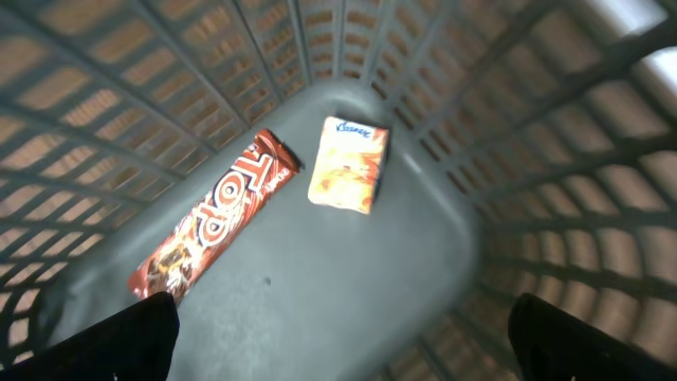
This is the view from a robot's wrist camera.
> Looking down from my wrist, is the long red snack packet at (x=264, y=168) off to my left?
Yes.
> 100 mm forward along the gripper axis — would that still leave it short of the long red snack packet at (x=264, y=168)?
Yes.
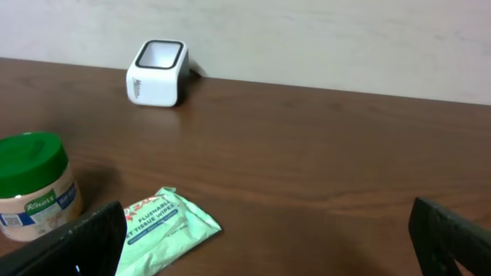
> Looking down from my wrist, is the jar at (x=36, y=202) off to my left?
Yes.
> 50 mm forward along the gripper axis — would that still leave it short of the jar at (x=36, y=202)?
Yes.
